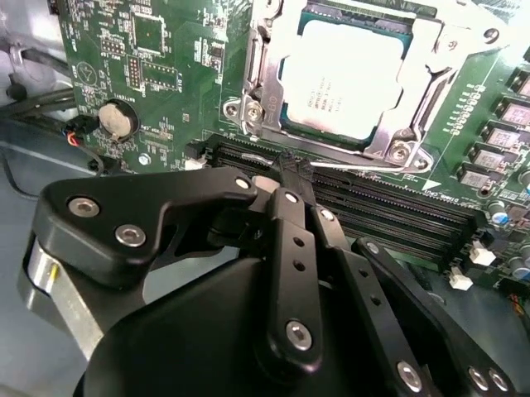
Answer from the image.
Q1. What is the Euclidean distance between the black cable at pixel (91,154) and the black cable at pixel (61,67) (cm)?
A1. around 6.0 centimeters

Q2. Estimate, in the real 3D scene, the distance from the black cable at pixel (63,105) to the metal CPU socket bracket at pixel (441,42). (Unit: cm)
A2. around 21.0 centimeters

